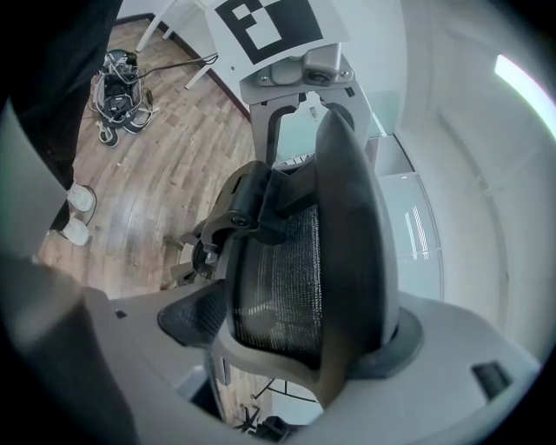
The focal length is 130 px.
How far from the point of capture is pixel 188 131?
3.050 ft

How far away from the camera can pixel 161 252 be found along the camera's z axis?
71.3 centimetres

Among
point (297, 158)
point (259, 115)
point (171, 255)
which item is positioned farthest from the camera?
point (297, 158)

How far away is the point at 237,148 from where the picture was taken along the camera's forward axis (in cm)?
154.9

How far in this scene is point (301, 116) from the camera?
1.678 metres

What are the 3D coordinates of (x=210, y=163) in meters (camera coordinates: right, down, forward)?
(-0.693, -0.558, 1.170)

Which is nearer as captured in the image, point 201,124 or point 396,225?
point 201,124

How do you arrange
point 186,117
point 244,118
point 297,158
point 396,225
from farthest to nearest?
point 297,158, point 244,118, point 396,225, point 186,117

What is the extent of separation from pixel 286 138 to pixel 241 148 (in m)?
0.909

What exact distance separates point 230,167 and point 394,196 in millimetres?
2173

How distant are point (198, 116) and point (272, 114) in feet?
5.154

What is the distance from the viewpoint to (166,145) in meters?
0.765

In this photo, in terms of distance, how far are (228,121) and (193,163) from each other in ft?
2.947

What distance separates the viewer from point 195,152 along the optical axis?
1.019 meters

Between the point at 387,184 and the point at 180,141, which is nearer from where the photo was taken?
the point at 180,141

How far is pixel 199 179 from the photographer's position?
3.455ft

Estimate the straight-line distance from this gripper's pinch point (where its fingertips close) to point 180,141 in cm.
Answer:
136.0

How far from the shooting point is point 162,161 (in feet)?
2.467

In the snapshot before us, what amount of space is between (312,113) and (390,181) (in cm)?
150.2

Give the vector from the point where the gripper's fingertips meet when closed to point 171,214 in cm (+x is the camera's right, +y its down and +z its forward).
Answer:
(-80.1, -9.2, 71.0)

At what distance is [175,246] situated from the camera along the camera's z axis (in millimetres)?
810

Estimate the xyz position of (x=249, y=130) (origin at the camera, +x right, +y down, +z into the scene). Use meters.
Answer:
(-0.476, -1.405, 1.820)

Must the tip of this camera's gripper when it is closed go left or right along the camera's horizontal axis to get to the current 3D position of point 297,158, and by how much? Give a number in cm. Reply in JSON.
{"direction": "right", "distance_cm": 36.9}

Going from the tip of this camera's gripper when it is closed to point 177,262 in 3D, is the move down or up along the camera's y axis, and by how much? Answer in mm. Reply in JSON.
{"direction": "down", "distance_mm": 265}

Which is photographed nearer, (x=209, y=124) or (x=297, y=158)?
(x=209, y=124)

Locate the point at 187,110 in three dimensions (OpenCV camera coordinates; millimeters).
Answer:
(-900, -1057, 891)

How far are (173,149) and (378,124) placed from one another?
2820mm
